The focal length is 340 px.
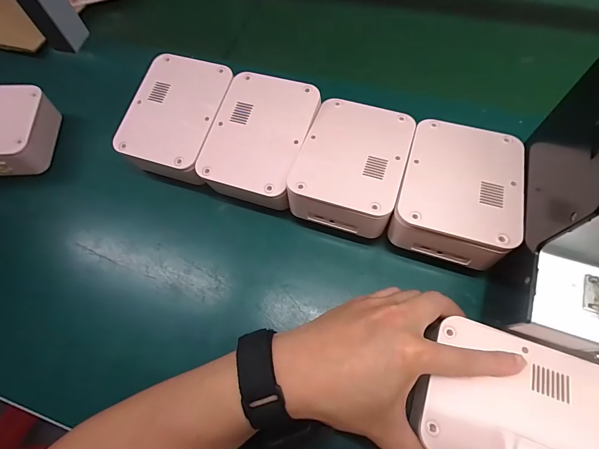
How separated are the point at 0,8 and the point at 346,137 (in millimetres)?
734

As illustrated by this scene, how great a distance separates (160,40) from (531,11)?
0.58 m

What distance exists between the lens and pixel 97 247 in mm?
359

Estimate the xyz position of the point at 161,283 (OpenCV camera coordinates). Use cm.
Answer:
(-13.8, 5.9, 33.7)

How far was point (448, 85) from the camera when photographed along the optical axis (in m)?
0.47

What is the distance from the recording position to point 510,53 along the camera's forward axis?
1.442ft

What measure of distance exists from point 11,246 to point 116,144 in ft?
0.77

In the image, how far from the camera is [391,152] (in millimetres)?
315

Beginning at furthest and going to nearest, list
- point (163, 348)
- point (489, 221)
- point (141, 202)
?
point (141, 202)
point (163, 348)
point (489, 221)

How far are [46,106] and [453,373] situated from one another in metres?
0.50

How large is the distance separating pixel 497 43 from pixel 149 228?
492 millimetres

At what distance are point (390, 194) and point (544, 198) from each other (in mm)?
124

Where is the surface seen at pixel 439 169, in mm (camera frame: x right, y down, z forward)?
(125, -49, 300)

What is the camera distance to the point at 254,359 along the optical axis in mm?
224

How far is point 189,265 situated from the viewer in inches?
13.45

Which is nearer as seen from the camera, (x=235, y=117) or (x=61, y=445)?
(x=61, y=445)

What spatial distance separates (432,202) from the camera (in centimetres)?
28.3

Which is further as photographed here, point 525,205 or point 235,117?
point 235,117

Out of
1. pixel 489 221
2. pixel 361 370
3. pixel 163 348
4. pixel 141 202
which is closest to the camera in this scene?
pixel 361 370

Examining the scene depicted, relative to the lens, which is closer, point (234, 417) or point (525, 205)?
point (234, 417)

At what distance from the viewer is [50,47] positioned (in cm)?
48.4

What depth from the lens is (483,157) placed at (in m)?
0.30

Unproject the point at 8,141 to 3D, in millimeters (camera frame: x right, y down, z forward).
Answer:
(-333, -95, 385)
